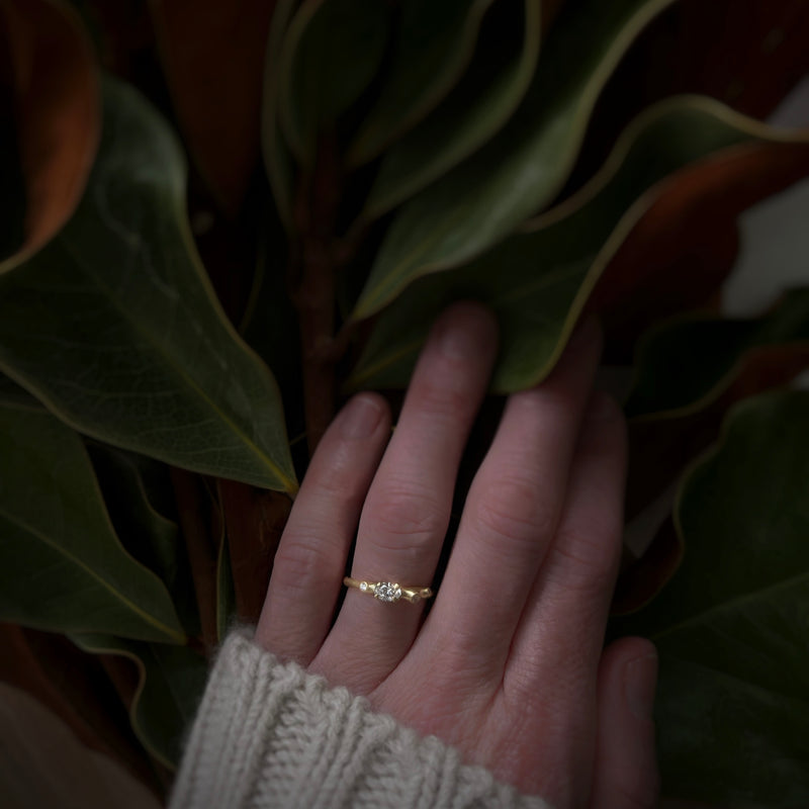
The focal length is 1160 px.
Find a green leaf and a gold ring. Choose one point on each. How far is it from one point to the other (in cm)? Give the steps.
Green leaf: at (556, 251), depth ≈ 25.7 cm
Gold ring: at (388, 590), depth ≈ 26.6 cm
Difference in the image plane ≈ 8.5 cm
Depth difference = 26.6 - 25.7 = 0.9 cm
Straight-line distance = √(difference in the image plane² + depth difference²) = √(8.5² + 0.9²) = 8.5 cm
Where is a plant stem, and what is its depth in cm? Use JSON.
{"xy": [317, 287], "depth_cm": 26.3}
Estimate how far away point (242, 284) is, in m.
0.27
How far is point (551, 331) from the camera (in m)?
0.26
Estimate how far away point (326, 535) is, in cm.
26.7
